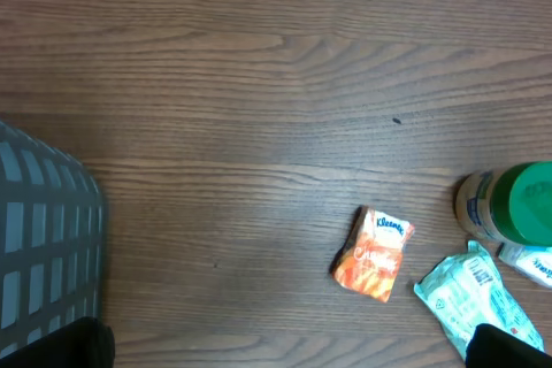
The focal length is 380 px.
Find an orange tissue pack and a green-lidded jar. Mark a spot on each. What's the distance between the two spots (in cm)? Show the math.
Orange tissue pack: pixel (367, 269), depth ≈ 32.8 cm
Green-lidded jar: pixel (524, 202), depth ≈ 27.7 cm
Offset across the image ≈ 12.2 cm
Depth offset = 32.8 − 27.7 = 5.1 cm
Total distance = √(offset across the image² + depth offset²) = √(12.2² + 5.1²) = 13.2 cm
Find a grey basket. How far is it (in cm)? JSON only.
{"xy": [14, 207], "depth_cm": 19.3}
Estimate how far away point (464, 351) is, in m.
0.345
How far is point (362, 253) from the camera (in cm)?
32.7
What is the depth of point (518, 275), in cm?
36.4
